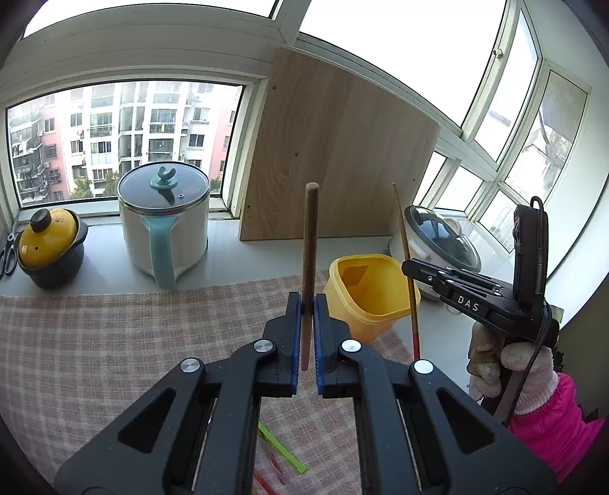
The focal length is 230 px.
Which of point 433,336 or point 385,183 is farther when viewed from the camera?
point 385,183

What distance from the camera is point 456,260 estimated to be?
0.464m

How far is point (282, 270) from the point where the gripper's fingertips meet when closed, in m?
0.360

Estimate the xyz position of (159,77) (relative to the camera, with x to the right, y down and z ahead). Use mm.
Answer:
(-285, -316, 306)

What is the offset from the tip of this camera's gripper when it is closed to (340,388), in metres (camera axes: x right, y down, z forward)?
(0.012, 0.015, -0.064)

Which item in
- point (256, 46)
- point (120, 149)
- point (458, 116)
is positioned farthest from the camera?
point (458, 116)

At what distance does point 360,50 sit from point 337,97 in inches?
8.46

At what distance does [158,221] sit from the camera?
0.277 meters

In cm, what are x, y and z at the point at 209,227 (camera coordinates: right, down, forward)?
(-22.1, -3.0, 51.1)

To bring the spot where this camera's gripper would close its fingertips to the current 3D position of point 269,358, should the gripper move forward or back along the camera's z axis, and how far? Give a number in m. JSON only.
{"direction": "back", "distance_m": 0.057}

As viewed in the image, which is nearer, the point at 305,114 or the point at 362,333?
the point at 362,333

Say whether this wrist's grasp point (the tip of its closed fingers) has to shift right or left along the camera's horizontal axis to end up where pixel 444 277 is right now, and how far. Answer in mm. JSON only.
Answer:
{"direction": "right", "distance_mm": 128}

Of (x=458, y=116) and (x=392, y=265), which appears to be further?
(x=458, y=116)

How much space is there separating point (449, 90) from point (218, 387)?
1033 millimetres

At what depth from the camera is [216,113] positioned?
431 millimetres

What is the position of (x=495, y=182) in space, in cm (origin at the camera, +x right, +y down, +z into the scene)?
(134.2, -41.1, 121.2)

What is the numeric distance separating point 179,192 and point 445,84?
0.927 metres

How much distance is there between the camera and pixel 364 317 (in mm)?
276

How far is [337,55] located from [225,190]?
0.433 m

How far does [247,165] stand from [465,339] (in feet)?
2.294

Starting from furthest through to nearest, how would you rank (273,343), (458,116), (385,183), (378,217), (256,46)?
1. (458,116)
2. (378,217)
3. (385,183)
4. (256,46)
5. (273,343)

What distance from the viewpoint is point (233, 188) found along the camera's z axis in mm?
534

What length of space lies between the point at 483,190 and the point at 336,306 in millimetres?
1612

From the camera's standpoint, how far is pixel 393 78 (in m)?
0.515

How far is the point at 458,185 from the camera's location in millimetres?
1146

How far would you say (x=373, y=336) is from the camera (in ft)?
1.143

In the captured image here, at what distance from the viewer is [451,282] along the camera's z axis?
171mm
